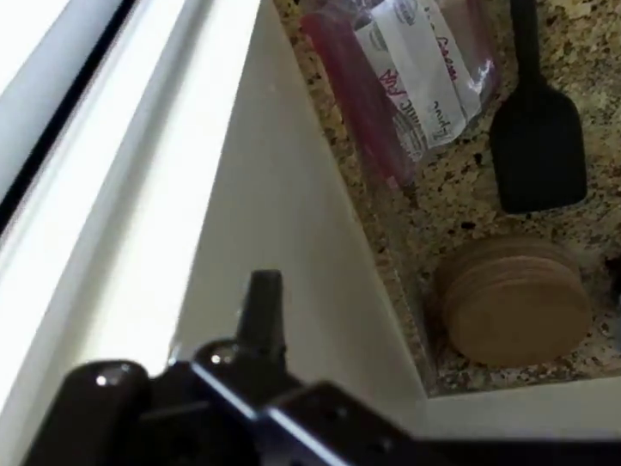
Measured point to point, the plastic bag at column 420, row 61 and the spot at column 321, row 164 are twelve centimetres apart.
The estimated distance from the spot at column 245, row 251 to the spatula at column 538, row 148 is forty-four centimetres.
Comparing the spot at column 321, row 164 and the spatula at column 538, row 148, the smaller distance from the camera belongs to the spot at column 321, row 164.
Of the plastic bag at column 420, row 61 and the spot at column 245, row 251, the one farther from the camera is the plastic bag at column 420, row 61.
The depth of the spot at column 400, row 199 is seventy-five centimetres.
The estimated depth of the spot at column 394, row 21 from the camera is fifty-one centimetres.
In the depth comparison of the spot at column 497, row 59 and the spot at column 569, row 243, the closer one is the spot at column 497, row 59.
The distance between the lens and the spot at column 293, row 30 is fifty centimetres.
